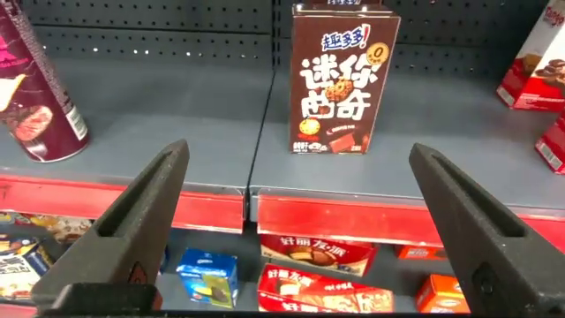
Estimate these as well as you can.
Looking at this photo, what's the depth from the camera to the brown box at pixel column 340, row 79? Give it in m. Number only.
0.265
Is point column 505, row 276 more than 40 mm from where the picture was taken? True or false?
true
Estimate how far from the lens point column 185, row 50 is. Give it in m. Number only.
0.488
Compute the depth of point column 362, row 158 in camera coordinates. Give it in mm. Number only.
320
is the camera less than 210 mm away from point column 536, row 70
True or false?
false
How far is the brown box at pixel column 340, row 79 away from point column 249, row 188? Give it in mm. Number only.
137
